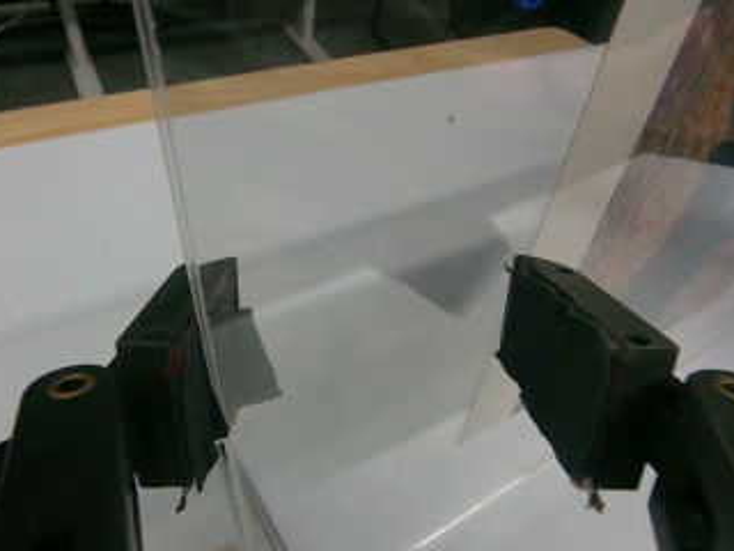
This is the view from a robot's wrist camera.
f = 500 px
Input: Which object lies further away from the lens, the spot at pixel column 182, row 460 or the spot at pixel column 494, row 460?
A. the spot at pixel column 182, row 460 B. the spot at pixel column 494, row 460
Output: B
Input: Kindly provide the distance between the spot at pixel column 494, row 460 and the spot at pixel column 86, row 191.
A. 26.2cm B. 44.3cm
Output: A
Input: Estimate how far from the lens the spot at pixel column 159, row 458 is.
A. 4.2cm B. 7.3cm C. 2.4cm D. 1.3cm
Output: B
Input: Measure the spot at pixel column 108, row 331 to the spot at pixel column 51, row 258, straight line.
A. 1.0cm B. 3.3cm C. 1.9cm D. 6.0cm
Output: D
Input: Given the spot at pixel column 108, row 331 and the spot at pixel column 86, row 191, return the one closer to the camera.
A. the spot at pixel column 86, row 191 B. the spot at pixel column 108, row 331
Output: B
Input: Depth of the spot at pixel column 51, row 258 from the viewer?
A. 15.7cm B. 24.5cm
Output: B
Input: Please report the distance between the lens and the spot at pixel column 21, row 253.
A. 15.1cm B. 24.3cm C. 9.4cm
Output: B
